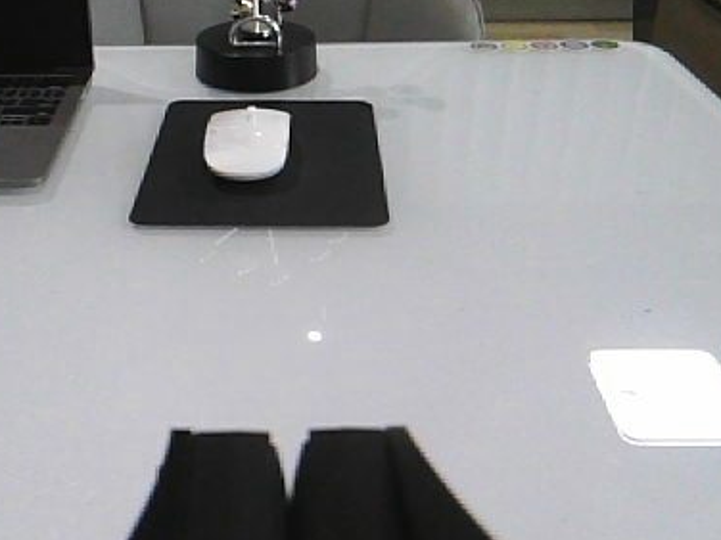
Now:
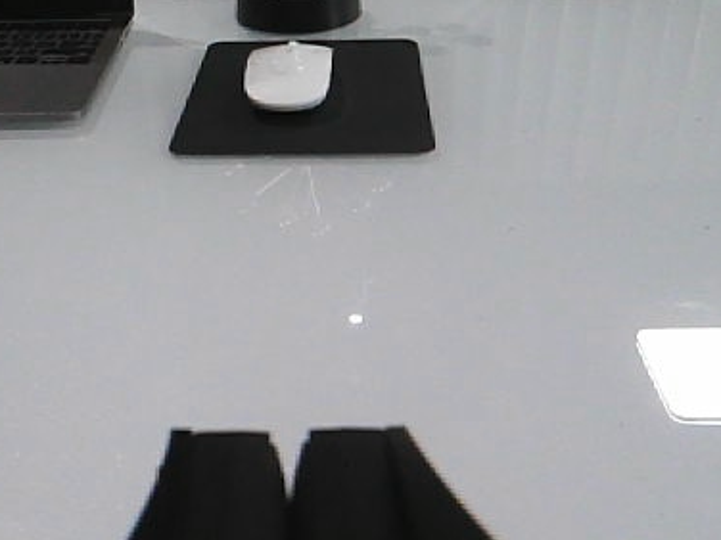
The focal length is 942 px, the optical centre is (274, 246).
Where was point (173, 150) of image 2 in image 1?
[134, 220]
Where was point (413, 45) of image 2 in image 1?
[368, 107]
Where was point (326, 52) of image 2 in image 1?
[284, 118]
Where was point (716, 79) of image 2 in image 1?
[657, 148]
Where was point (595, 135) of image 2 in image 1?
[542, 207]
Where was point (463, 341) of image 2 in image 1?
[415, 429]
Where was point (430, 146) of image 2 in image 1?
[385, 219]
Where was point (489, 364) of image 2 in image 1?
[441, 454]
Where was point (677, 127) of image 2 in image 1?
[620, 199]
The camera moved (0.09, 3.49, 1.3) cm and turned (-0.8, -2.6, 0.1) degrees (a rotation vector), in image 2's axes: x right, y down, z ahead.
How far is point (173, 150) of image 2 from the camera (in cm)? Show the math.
Match in image 1: (134, 220)
Lens distortion: small
With the camera's turn undone = (134, 220) rotated by (0.8, 2.6, -0.1) degrees = (177, 207)
Shift in y = 207 - 150 = 57 px
Pixels from centre = 207 - 246 = -39 px
Depth = (focal length * move down - pixels from centre * move ahead) / shift = (942 * 3.49 - (-39) * 1.3) / 57 = (3287.58 - (-50.7)) / 57 = 3338.28 / 57 = 58.6 cm
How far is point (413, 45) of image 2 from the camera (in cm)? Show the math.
Match in image 1: (368, 107)
Lens distortion: small
With the camera's turn undone = (368, 107) rotated by (0.8, 2.6, -0.1) degrees = (411, 93)
Shift in y = 93 - 45 = 48 px
Pixels from centre = 93 - 246 = -153 px
Depth = (focal length * move down - pixels from centre * move ahead) / shift = (942 * 3.49 - (-153) * 1.3) / 48 = (3287.58 - (-198.9)) / 48 = 3486.48 / 48 = 72.6 cm
